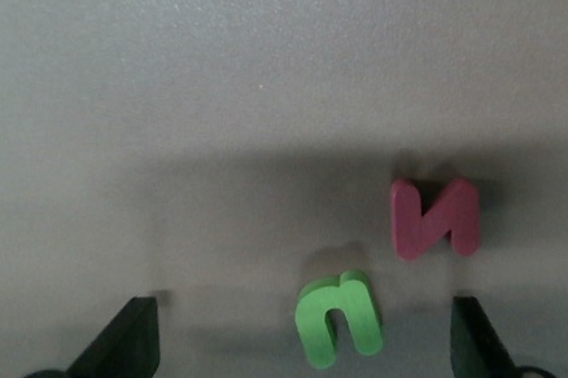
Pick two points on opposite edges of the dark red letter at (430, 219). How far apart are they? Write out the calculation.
Physical span ≈ 2.6 cm
Edges: (390, 220), (480, 218)
Span in pixels = √((480 − 390)² + (220 − 218)²) = 90 px
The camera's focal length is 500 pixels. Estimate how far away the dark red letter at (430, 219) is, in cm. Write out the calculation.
Depth = focal length × physical span / span in pixels = 500 × 2.6 / 90 = 14.4 cm
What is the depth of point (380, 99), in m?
0.149
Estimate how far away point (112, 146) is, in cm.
15.0
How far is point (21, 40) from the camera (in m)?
0.147
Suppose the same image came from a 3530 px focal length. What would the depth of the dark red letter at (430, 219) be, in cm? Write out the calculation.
Depth = focal length × physical span / span in pixels = 3530 × 2.6 / 90 = 102.0 cm
